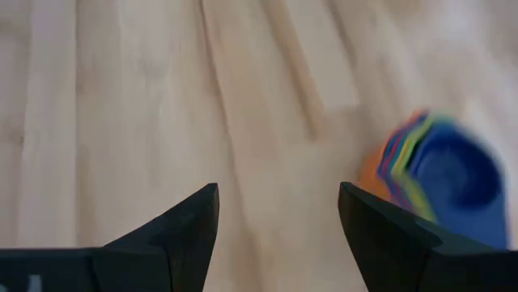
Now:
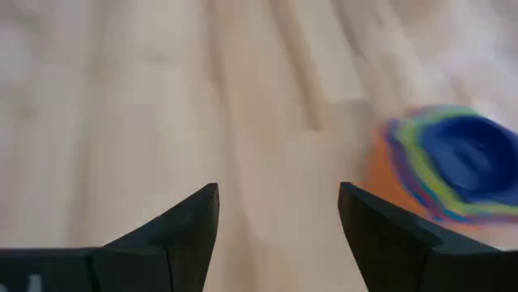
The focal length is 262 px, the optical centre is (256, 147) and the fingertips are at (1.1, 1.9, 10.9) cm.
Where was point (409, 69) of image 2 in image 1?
[404, 73]
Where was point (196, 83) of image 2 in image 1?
[191, 92]
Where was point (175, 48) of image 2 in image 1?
[165, 56]
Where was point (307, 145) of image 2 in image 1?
[305, 152]
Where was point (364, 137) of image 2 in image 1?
[361, 143]
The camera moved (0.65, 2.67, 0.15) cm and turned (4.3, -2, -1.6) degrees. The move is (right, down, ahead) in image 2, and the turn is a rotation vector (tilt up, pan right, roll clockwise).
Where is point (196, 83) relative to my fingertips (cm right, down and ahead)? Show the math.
In image 1: (191, 92)
Lens distortion: small
With the camera's turn undone = (191, 92) rotated by (-4.3, 2, 1.6) degrees = (203, 111)
Disparity in y = 111 - 83 = 28 px
Pixels from centre = 111 - 147 = -36 px
Depth = (focal length * move down - pixels from centre * move ahead) / disparity = (262 * 2.67 - (-36) * 0.15) / 28 = (699.54 - (-5.4)) / 28 = 704.94 / 28 = 25.2 cm
Right of the camera = (x - centre x) * depth / focal length = (196 - 256) * 25.2 / 262 = -5.8 cm
Down from the camera = (y - centre y) * depth / focal length = (83 - 147) * 25.2 / 262 = -6.2 cm
Offset = (right, down, depth) - fingertips = (-5.8, -6.2, 25.2) - (1.1, 1.9, 10.9) = (-6.9, -8.1, 14.3) cm
Between the fingers? no
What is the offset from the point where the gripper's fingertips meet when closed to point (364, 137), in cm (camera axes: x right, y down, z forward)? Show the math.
In image 1: (361, 143)
Lens distortion: small
With the camera's turn undone = (361, 143) rotated by (-4.3, 2, 1.6) degrees = (372, 166)
Disparity in y = 166 - 137 = 29 px
Pixels from centre = 166 - 147 = 19 px
Depth = (focal length * move down - pixels from centre * move ahead) / disparity = (262 * 2.67 - 19 * 0.15) / 29 = (699.54 - 2.85) / 29 = 696.69 / 29 = 24.0 cm
Right of the camera = (x - centre x) * depth / focal length = (364 - 256) * 24.0 / 262 = 9.9 cm
Down from the camera = (y - centre y) * depth / focal length = (137 - 147) * 24.0 / 262 = -0.9 cm
Offset = (right, down, depth) - fingertips = (9.9, -0.9, 24.0) - (1.1, 1.9, 10.9) = (8.8, -2.8, 13.1) cm
Between the fingers? no
